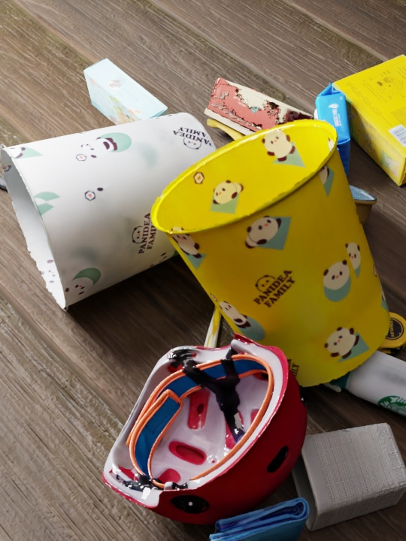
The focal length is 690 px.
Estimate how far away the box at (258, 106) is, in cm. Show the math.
Endpoints: (218, 78), (312, 118)
Real span ≈ 16.5 cm
Span in the image = √((312 - 218)² + (118 - 78)²) = 102 px
Depth = focal length × real span / span in the image = 690 × 16.5 / 102 = 111.6 cm
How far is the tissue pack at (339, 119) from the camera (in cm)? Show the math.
Endpoints: (336, 89), (347, 174)
Real span ≈ 13.9 cm
Span in the image = √((347 - 336)² + (174 - 89)²) = 86 px
Depth = focal length × real span / span in the image = 690 × 13.9 / 86 = 111.5 cm
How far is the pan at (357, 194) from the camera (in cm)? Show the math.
Endpoints: (208, 117), (368, 218)
Real span ≈ 28.7 cm
Span in the image = √((368 - 208)² + (218 - 117)²) = 189 px
Depth = focal length × real span / span in the image = 690 × 28.7 / 189 = 104.8 cm
